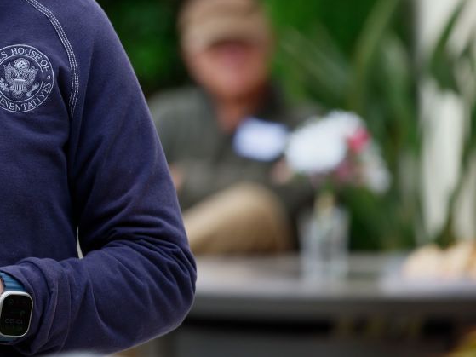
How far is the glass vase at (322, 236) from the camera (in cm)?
896.1
